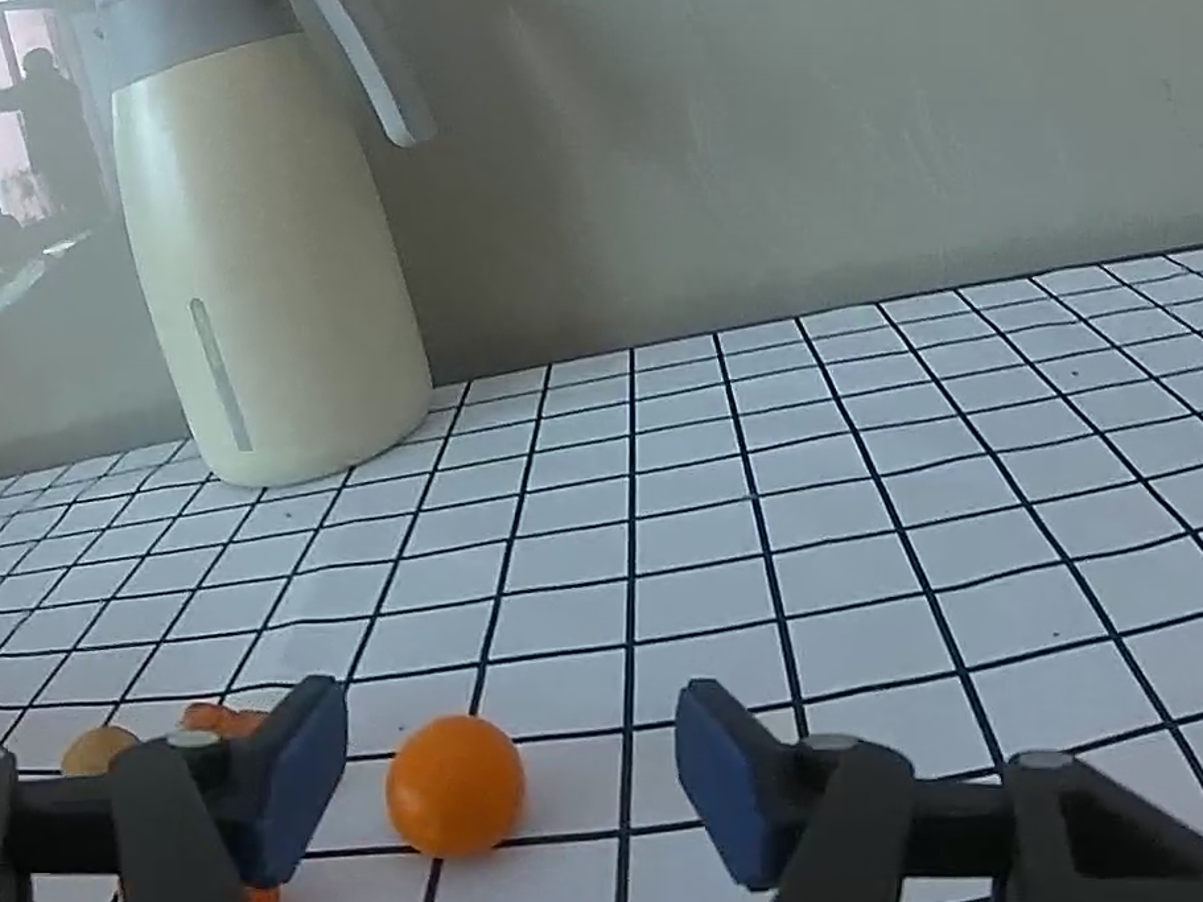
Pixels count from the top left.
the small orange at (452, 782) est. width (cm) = 3
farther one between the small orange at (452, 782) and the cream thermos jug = cream thermos jug
